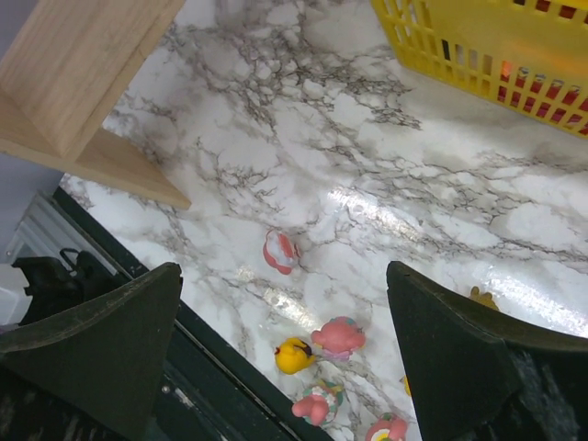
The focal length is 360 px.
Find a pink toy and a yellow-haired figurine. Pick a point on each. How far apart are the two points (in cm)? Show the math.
Pink toy: at (340, 337), depth ≈ 39.3 cm
Yellow-haired figurine: at (295, 357), depth ≈ 41.0 cm
Offset in the image plane ≈ 5.7 cm
Depth offset = 41.0 - 39.3 = 1.7 cm
Straight-line distance = sqrt(offset in the image plane^2 + depth offset^2) = sqrt(5.7^2 + 1.7^2) = 5.9 cm
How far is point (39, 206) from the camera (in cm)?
70.1
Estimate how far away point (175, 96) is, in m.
0.618
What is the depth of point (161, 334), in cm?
12.7
